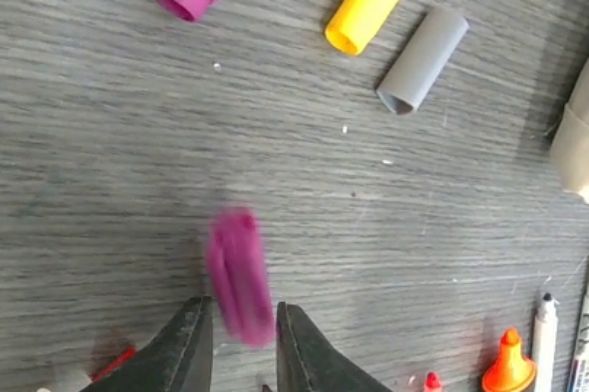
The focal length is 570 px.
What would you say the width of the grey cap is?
1.2 centimetres

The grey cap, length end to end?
3.1 centimetres

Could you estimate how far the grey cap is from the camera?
15.8 centimetres

